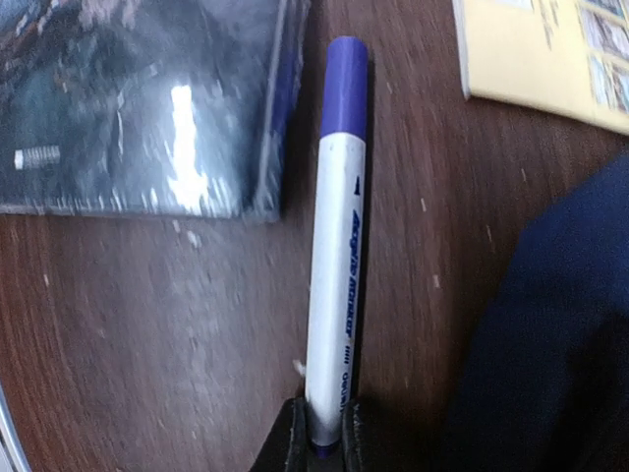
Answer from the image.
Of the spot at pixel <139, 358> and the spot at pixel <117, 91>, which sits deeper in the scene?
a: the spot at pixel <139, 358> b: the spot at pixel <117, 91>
a

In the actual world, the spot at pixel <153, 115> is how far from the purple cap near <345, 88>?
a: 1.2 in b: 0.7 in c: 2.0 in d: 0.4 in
c

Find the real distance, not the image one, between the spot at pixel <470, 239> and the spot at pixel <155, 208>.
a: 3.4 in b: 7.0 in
a

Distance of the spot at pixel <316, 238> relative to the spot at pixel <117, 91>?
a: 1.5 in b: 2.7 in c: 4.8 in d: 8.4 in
b

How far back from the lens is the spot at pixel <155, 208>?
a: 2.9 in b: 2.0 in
a

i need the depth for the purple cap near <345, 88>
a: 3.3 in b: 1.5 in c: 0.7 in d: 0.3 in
a

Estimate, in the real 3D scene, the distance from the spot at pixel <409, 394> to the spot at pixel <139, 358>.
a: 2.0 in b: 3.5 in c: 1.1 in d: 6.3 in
b

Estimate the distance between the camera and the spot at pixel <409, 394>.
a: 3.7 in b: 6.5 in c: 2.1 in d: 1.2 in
a

